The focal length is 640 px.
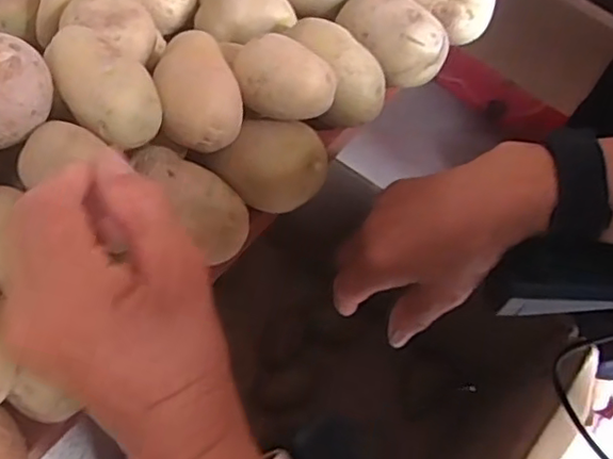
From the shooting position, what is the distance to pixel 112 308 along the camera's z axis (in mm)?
202

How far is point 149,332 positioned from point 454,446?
1.857ft

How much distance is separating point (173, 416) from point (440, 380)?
1.845 ft

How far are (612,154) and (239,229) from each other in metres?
0.195

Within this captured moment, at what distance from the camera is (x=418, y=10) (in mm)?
399

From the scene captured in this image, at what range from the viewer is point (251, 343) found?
750 millimetres

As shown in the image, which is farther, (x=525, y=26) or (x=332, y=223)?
(x=332, y=223)

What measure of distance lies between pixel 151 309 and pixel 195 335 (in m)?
0.020

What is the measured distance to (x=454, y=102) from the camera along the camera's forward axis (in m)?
0.827

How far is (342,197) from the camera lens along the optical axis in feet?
2.362

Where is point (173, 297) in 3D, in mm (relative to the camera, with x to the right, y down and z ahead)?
(-46, 23, 219)

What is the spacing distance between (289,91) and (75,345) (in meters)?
0.185

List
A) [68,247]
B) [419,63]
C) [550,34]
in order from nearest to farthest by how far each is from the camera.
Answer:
1. [68,247]
2. [419,63]
3. [550,34]

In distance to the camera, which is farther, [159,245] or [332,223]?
[332,223]

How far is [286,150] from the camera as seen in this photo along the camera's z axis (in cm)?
35.2

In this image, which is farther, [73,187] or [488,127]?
[488,127]

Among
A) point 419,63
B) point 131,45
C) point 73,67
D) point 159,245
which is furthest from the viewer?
point 419,63

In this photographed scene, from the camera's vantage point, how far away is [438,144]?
83.0cm

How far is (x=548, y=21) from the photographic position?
2.082ft

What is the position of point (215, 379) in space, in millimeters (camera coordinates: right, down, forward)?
(-32, 52, 226)

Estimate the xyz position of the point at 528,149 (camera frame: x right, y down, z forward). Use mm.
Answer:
(115, -43, 356)

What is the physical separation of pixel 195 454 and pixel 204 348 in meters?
0.034

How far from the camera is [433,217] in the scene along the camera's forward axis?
1.137 ft
